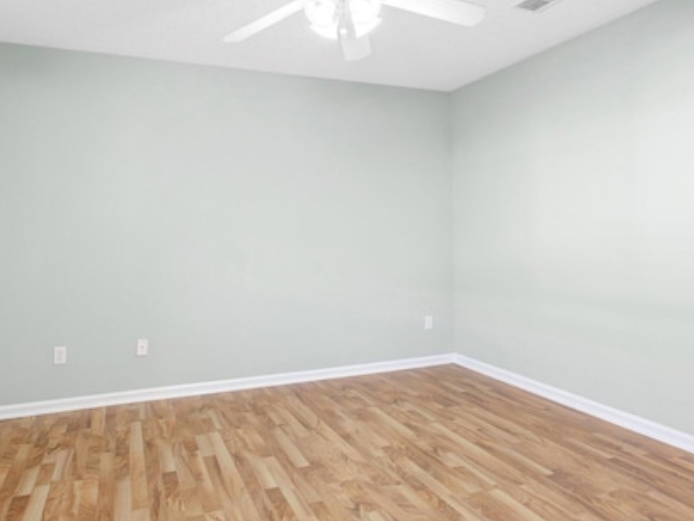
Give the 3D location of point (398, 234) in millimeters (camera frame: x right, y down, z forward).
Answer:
(454, -237, 4399)

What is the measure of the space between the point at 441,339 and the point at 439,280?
0.54 m

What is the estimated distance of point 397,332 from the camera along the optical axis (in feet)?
14.4

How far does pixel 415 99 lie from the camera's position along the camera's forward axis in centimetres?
445

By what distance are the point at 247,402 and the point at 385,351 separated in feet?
4.41

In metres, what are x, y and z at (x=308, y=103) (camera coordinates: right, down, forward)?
(-0.31, -1.28, 4.02)

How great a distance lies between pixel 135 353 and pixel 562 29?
3598mm

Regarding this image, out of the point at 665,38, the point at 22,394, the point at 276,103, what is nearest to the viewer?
the point at 665,38

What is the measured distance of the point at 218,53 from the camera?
344 centimetres

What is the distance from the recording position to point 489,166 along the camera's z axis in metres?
4.15

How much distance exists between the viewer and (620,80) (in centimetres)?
303

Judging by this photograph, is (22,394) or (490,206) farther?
(490,206)

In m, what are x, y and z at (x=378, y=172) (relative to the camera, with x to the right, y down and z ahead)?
(0.27, -0.76, 4.31)

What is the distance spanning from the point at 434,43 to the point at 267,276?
2087mm

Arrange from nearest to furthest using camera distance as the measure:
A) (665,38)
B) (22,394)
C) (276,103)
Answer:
(665,38) < (22,394) < (276,103)

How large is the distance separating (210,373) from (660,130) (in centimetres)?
334

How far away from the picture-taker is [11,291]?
10.6ft

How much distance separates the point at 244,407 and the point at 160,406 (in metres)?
0.59

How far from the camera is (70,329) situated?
3375 millimetres

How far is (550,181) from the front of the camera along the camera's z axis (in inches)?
141

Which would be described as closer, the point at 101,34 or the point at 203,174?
the point at 101,34

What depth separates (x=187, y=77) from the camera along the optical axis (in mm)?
3626
